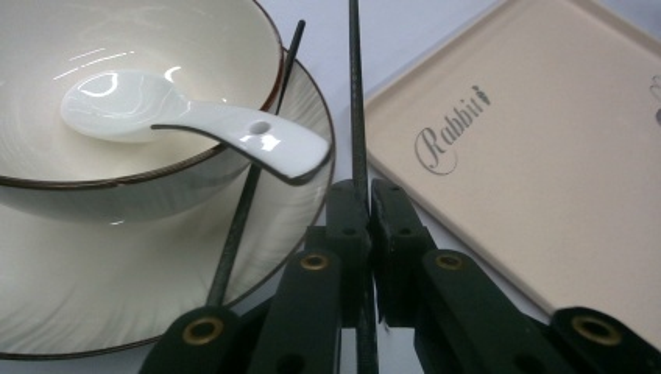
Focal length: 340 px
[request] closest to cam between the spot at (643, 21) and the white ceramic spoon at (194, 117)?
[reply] the white ceramic spoon at (194, 117)
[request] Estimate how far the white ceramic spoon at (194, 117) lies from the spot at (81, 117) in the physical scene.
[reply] approximately 7.1 centimetres
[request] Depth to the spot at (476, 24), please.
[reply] approximately 29.6 centimetres
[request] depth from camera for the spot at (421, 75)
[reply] approximately 25.1 centimetres
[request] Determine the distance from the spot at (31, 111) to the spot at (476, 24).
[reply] approximately 31.7 centimetres
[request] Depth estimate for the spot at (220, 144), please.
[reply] approximately 10.0 centimetres
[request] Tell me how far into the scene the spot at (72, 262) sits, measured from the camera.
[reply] approximately 13.5 centimetres
